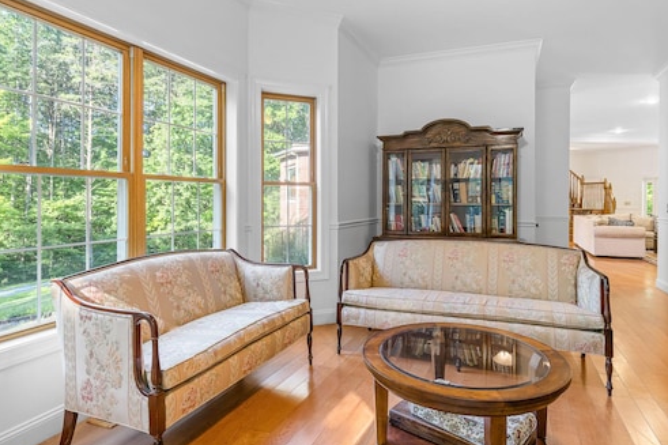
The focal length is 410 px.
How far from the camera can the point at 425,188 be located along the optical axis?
4227 mm

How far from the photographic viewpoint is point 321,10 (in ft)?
11.5

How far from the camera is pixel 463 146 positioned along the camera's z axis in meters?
4.03

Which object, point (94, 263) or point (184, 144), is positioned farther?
point (184, 144)

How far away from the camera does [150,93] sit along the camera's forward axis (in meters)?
2.79

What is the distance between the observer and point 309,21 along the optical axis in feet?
11.9

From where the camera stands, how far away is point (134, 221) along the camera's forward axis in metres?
2.68

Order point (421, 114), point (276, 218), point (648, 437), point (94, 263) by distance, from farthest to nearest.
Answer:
point (421, 114) > point (276, 218) > point (94, 263) > point (648, 437)

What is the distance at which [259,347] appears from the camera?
2.35m

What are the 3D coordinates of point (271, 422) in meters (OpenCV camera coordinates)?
(-0.32, 1.04, 2.22)

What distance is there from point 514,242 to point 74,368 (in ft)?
10.7

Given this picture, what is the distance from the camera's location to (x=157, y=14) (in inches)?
105

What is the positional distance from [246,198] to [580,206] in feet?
36.9

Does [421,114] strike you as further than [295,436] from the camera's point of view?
Yes

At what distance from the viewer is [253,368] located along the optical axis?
2.31 meters

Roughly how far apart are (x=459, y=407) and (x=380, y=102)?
394 centimetres

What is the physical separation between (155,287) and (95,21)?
1522mm

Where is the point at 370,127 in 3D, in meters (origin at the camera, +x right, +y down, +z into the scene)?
(0.43, -1.10, 4.60)

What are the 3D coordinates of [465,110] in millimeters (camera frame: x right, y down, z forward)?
(1472, -1244, 4394)

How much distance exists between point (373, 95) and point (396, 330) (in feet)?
10.6

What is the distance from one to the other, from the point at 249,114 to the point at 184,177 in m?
0.83

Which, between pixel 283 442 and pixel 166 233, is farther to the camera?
pixel 166 233

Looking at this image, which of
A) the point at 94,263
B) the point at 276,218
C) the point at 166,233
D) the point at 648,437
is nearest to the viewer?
the point at 648,437
